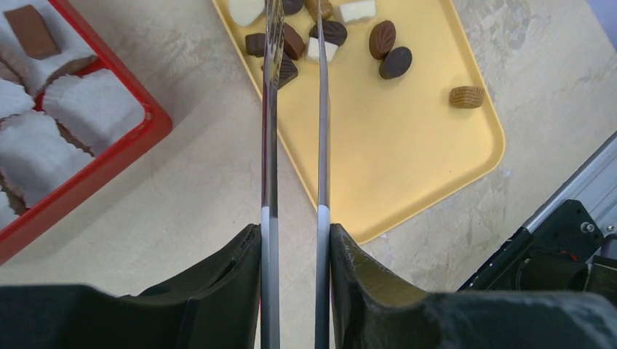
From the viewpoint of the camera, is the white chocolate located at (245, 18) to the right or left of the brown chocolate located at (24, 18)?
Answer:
right
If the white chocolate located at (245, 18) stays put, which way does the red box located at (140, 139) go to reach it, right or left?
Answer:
right
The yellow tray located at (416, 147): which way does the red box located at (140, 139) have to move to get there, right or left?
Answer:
right
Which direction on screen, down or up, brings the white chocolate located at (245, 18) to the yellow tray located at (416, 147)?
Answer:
down
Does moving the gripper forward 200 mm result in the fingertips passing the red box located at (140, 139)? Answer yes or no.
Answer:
yes
